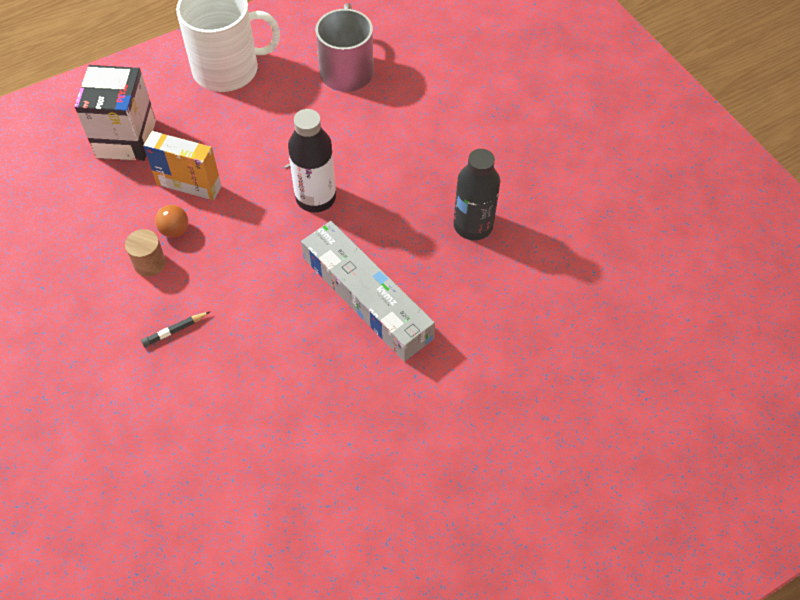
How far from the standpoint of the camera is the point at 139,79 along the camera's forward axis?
118.8 cm

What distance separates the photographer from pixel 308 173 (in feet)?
3.691

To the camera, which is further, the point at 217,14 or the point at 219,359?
the point at 217,14

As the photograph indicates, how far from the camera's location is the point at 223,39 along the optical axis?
121.8 centimetres

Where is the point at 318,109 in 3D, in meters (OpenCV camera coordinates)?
(-0.110, -0.256, 1.280)

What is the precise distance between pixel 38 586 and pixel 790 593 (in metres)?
1.270

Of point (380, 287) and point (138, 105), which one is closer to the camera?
point (380, 287)

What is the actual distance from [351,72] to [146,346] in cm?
45.8

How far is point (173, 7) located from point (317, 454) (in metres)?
1.697

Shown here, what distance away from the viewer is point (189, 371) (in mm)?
1077

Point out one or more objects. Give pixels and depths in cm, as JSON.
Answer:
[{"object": "mug", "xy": [348, 61], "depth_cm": 124.9}]

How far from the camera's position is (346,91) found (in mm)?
1297

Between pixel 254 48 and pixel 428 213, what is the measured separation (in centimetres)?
34.4

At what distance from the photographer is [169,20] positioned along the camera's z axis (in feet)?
7.744

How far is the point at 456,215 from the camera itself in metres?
1.153

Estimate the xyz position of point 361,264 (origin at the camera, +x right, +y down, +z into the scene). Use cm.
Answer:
(-4.5, -4.1, 110.5)

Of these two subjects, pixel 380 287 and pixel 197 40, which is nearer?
pixel 380 287

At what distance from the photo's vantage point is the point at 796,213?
3.925 feet
